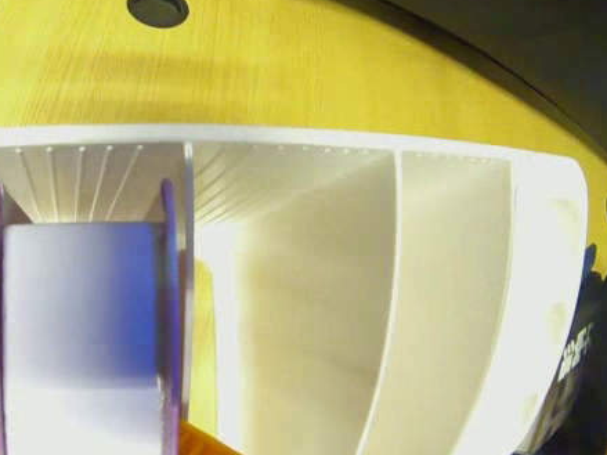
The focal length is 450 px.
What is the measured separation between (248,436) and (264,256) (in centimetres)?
14.5

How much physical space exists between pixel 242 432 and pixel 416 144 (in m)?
0.249

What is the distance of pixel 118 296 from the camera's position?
0.092 meters

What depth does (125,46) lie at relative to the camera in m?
0.315

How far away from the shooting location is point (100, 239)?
93mm

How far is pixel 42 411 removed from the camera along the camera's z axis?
78mm

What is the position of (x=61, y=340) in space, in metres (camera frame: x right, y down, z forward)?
(-0.052, 0.030, 0.084)

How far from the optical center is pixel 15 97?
0.856 ft

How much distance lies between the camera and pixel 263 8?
0.395m

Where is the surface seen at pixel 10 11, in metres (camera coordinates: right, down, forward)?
(-0.220, -0.214, 0.269)

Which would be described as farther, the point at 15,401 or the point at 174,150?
the point at 174,150

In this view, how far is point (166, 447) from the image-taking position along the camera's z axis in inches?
3.47

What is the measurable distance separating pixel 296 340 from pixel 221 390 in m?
0.109

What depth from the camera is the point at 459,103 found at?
516 millimetres

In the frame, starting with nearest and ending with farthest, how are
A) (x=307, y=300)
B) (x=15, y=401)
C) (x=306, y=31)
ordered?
(x=15, y=401), (x=307, y=300), (x=306, y=31)

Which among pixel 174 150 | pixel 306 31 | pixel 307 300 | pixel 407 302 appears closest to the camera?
pixel 174 150

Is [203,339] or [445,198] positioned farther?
[203,339]

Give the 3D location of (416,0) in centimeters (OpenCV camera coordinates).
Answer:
(14.9, -25.3, 40.2)

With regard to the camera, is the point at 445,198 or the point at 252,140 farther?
the point at 445,198

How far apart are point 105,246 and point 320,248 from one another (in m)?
0.140

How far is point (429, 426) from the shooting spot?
0.249m

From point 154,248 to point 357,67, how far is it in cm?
40.2

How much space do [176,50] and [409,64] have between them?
280 mm
